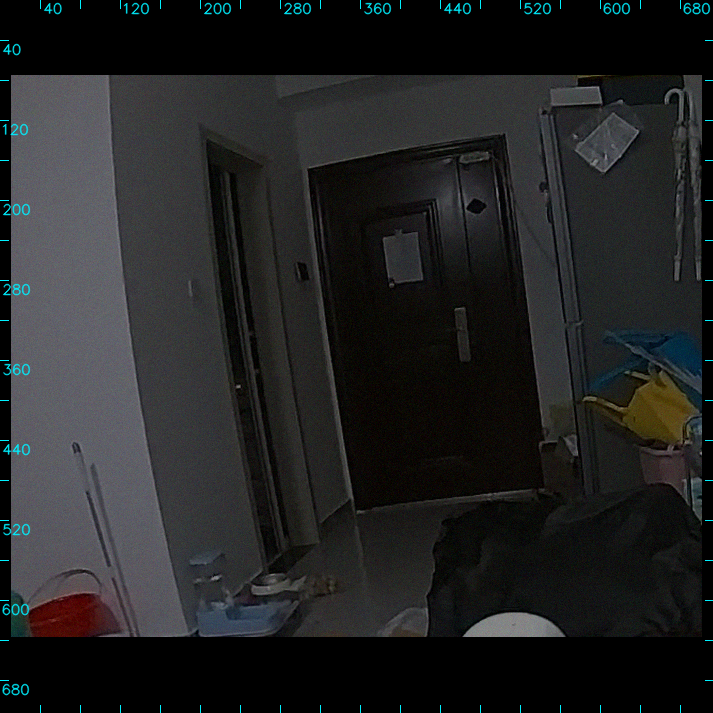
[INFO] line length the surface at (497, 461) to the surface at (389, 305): 1.12 metres
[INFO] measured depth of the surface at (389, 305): 4.73 metres
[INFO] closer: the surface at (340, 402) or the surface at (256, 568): The surface at (256, 568)
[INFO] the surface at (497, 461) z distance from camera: 4.60 metres
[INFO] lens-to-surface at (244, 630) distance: 2.69 metres
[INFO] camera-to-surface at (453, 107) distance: 4.59 metres
